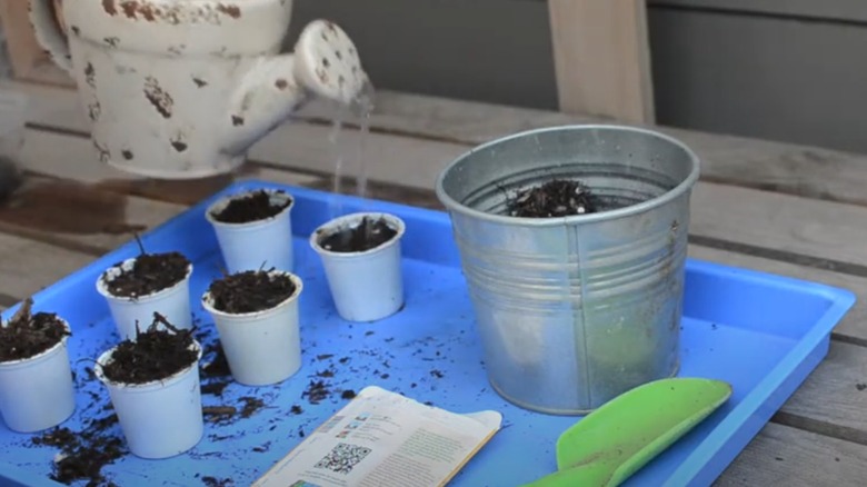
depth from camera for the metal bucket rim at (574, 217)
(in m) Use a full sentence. Along the camera's viewing axis, the metal bucket rim at (574, 217) is 0.848 m out.
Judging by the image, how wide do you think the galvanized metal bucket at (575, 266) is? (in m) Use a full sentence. The galvanized metal bucket at (575, 266) is roughly 0.140 m across.
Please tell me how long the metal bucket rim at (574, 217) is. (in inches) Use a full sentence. Tip to tip, the metal bucket rim at (574, 217) measures about 4.9 in.
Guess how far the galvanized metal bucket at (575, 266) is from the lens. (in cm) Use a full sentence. In this image, the depth of the galvanized metal bucket at (575, 266) is roughly 86.4 cm.
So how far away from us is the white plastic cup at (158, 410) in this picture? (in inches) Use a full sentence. The estimated depth of the white plastic cup at (158, 410) from the camera is 35.4 in.
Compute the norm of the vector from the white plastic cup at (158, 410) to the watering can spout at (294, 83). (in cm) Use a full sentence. The watering can spout at (294, 83) lies at a distance from the white plastic cup at (158, 410) of about 18.6 cm.
